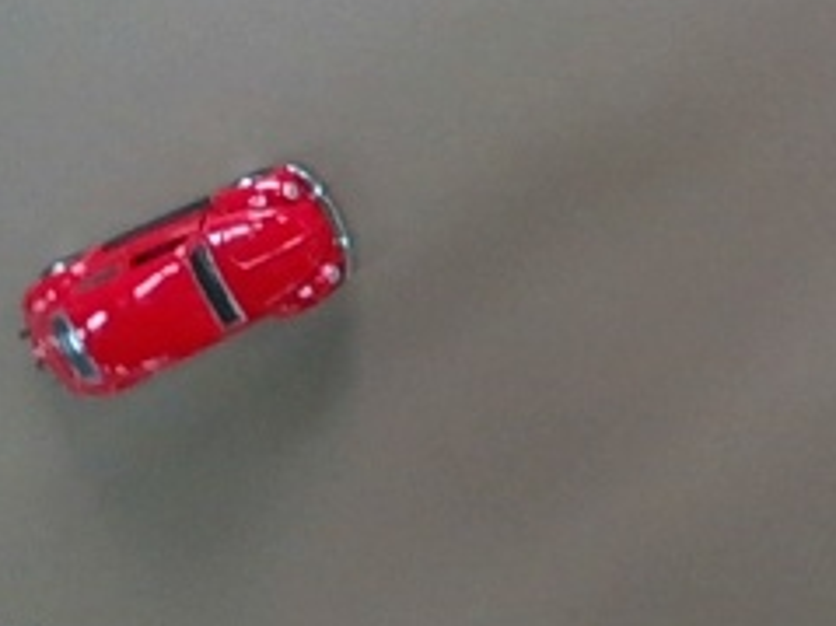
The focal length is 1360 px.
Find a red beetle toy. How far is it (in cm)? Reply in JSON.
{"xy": [253, 253], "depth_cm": 42.3}
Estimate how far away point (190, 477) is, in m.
0.494
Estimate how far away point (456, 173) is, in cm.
47.6
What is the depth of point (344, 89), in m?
0.466
